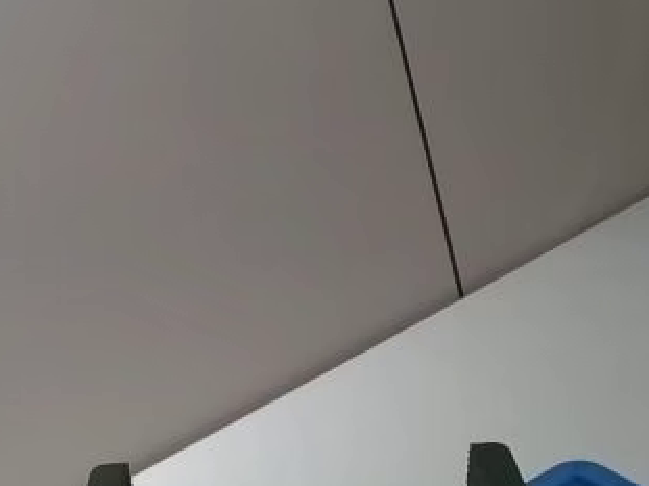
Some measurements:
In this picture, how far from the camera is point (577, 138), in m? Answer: 0.708
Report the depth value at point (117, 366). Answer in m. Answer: 0.535
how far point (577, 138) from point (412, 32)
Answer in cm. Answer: 19.2
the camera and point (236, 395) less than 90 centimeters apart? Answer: Yes.
